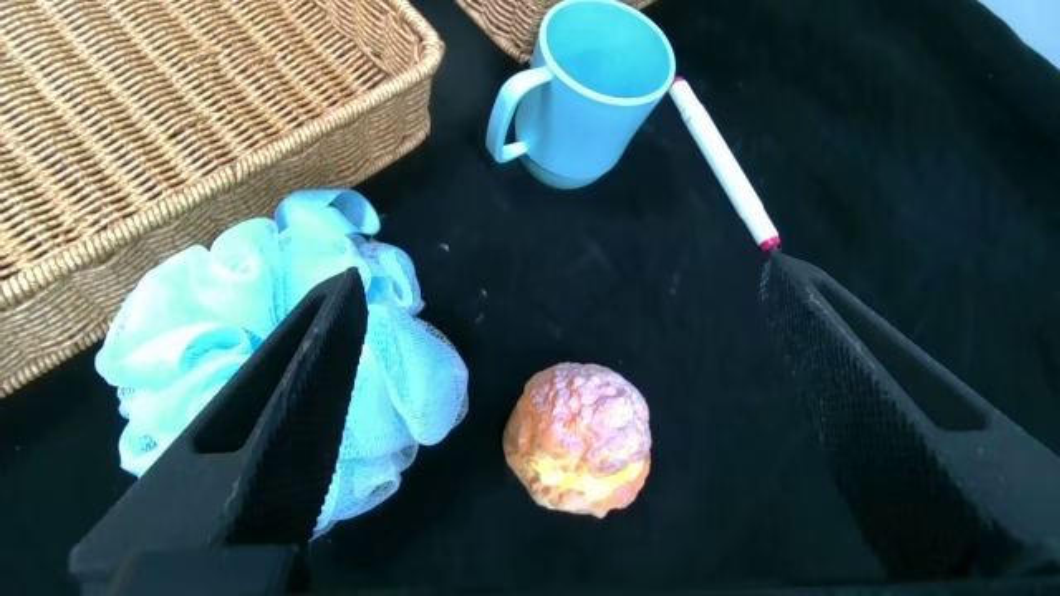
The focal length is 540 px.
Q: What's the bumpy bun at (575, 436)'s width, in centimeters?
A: ~7.4 cm
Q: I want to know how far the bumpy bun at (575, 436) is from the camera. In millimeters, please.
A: ~248 mm
